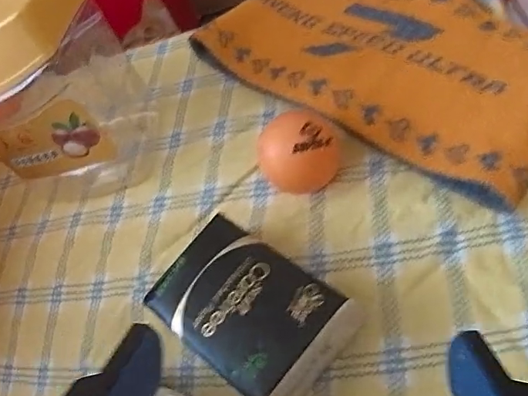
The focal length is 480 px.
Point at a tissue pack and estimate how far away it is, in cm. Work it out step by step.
Position in the image: (257, 310)
Endpoints: (206, 363), (295, 263)
Size in the image = √((295 − 206)² + (363 − 263)²) = 134 px
Physical size ≈ 5.1 cm
Depth = focal length × physical size / size in the image = 480 × 5.1 / 134 = 18.3 cm
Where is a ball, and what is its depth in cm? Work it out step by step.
Position in the image: (300, 154)
Endpoints: (257, 152), (342, 152)
Size in the image = 342 − 257 = 85 px
Physical size ≈ 3.8 cm
Depth = focal length × physical size / size in the image = 480 × 3.8 / 85 = 21.5 cm
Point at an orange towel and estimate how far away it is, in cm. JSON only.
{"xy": [392, 72], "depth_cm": 24.1}
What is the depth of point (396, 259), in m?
0.200
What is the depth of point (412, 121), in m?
0.225
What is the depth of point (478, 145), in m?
0.203
